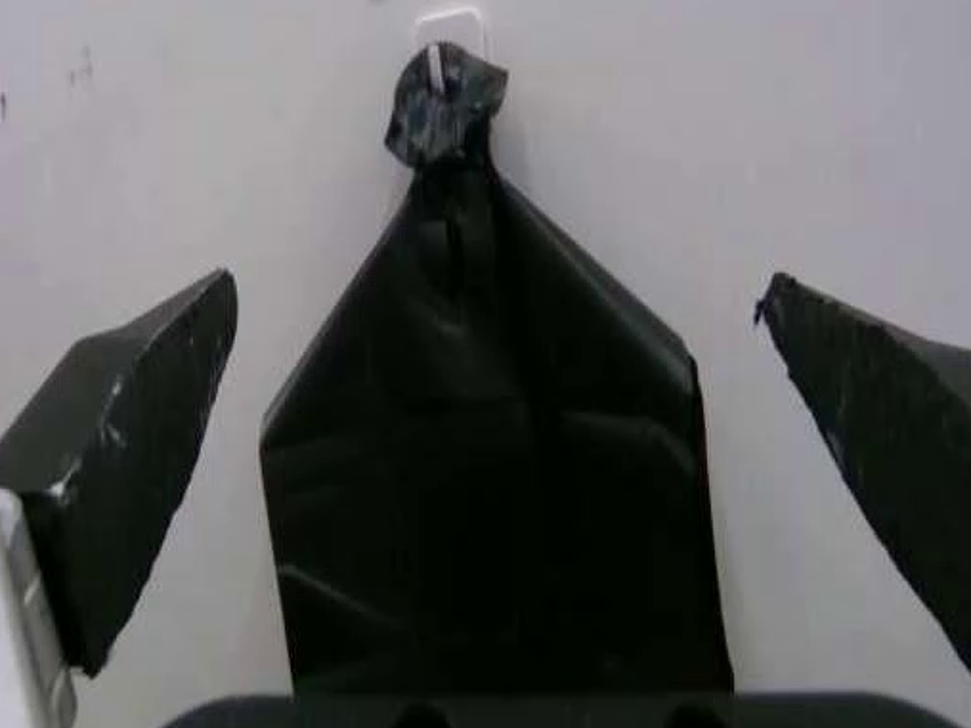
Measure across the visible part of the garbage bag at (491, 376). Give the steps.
Real span ≈ 26.8 cm
Opposite edges: (274, 401), (688, 355)
Apparent span = √((688 - 274)² + (401 - 355)²) = 417 px
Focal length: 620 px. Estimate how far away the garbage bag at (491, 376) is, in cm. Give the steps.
Distance = focal length · real span / apparent span = 620 · 26.8 / 417 = 39.8 cm
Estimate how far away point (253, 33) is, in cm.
48.5
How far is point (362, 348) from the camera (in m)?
0.43
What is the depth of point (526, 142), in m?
0.42
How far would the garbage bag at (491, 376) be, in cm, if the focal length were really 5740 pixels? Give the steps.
Distance = focal length · real span / apparent span = 5740 · 26.8 / 417 = 368.9 cm
